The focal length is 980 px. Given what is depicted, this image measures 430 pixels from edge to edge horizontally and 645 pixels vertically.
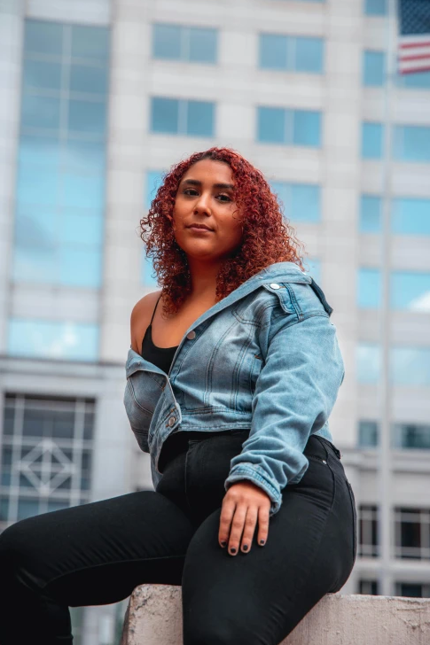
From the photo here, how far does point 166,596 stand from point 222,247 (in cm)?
107

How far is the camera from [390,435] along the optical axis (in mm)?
23232

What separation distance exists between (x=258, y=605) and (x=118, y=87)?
90.4ft

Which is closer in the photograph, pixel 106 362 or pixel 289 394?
pixel 289 394

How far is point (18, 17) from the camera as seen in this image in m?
28.3

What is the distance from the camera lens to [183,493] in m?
2.63

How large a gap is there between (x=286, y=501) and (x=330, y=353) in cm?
45

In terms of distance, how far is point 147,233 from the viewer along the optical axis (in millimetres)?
3305

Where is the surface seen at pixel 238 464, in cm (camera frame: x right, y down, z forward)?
(6, 34, 236)

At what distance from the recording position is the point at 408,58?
18.4m

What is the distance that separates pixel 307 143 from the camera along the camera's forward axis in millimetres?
29150

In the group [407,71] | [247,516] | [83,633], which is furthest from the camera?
[83,633]

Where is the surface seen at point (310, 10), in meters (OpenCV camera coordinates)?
(2.89, -9.45, 29.63)

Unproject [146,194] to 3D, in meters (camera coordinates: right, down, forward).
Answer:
(-2.00, -3.76, 28.75)

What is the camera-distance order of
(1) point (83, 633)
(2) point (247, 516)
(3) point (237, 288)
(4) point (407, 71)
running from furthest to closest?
(1) point (83, 633) → (4) point (407, 71) → (3) point (237, 288) → (2) point (247, 516)

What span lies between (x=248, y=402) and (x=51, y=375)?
2468cm

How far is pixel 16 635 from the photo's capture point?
238 cm

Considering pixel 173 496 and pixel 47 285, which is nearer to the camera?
pixel 173 496

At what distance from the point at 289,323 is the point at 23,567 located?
0.95 meters

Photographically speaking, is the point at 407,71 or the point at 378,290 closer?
the point at 407,71

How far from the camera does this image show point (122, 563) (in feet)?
8.28

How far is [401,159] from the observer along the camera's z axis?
2978cm

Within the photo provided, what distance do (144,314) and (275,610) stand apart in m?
1.21
